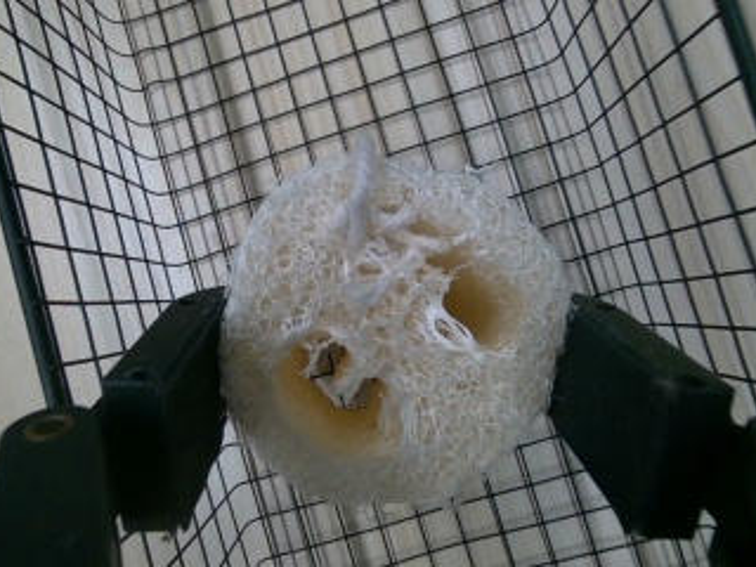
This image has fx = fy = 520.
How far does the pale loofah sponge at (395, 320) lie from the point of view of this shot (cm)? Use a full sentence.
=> The pale loofah sponge at (395, 320) sits 7.1 centimetres from the camera.
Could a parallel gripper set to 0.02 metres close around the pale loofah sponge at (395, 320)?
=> no
